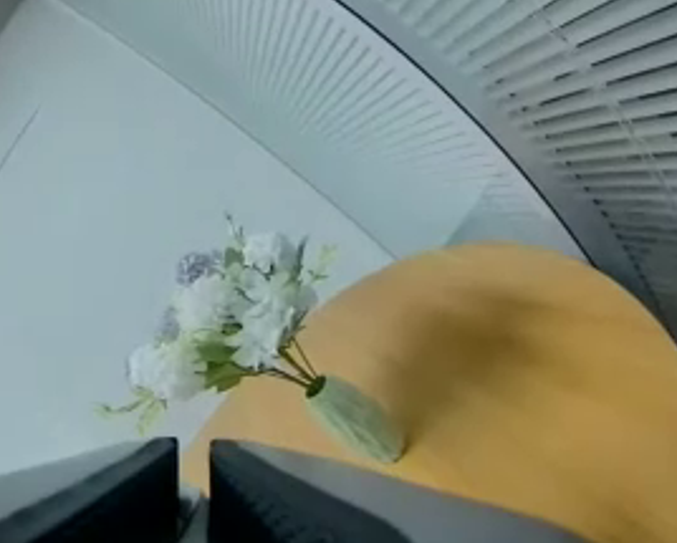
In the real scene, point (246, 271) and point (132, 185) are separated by 138cm, point to point.
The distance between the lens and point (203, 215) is 144cm.
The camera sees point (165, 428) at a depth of 165cm.
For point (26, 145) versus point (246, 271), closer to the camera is point (246, 271).
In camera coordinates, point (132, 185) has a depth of 138cm.
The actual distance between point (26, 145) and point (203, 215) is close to 95cm.
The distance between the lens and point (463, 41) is 38cm.
